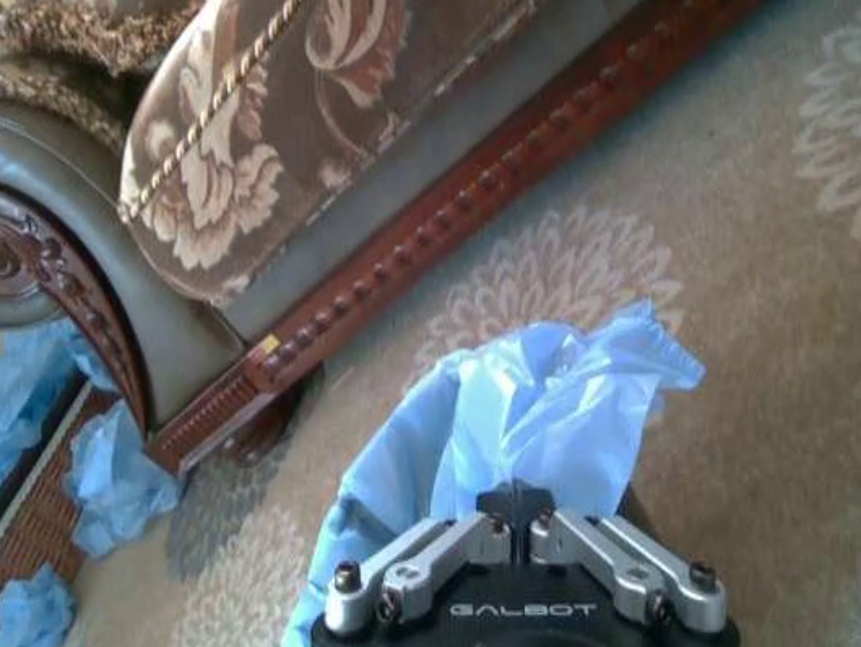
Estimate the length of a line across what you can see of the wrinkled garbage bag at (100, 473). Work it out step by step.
True size ≈ 25.1 cm
Edges: (76, 438), (141, 533)
Apparent size = √((141 − 76)² + (533 − 438)²) = 115 px
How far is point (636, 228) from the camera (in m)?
0.73
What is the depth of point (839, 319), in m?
0.51
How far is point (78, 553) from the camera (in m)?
1.23
